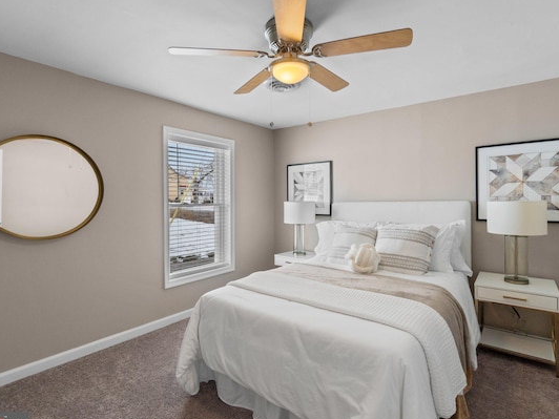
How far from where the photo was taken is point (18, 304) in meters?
2.32

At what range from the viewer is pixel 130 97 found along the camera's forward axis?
295cm

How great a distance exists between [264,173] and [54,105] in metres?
2.52

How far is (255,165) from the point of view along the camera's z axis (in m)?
4.26

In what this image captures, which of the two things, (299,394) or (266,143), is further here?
(266,143)

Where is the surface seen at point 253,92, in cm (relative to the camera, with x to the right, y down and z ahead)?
(-26, -118, 298)

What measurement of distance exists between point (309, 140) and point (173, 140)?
1.79 m

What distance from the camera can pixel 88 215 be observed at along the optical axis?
2644mm

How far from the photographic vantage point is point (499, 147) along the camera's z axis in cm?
271

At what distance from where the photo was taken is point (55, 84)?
2.48 metres

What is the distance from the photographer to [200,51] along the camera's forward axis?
1678 millimetres

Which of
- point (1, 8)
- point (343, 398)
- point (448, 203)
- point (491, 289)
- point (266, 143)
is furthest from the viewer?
point (266, 143)

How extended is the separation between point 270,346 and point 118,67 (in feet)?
8.02

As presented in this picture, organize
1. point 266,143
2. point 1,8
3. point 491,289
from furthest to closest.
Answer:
1. point 266,143
2. point 491,289
3. point 1,8

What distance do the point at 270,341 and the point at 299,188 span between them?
280cm

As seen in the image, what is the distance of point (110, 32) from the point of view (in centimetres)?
195

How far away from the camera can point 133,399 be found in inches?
80.8

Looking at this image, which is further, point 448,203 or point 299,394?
point 448,203

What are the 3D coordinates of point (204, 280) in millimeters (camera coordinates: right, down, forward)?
(-924, 888, 3660)

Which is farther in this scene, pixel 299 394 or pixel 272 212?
pixel 272 212

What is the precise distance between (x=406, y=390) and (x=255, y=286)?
1.19 m

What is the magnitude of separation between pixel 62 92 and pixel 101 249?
54.1 inches

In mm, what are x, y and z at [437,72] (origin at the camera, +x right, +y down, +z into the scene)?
(1350, -1162, 2437)
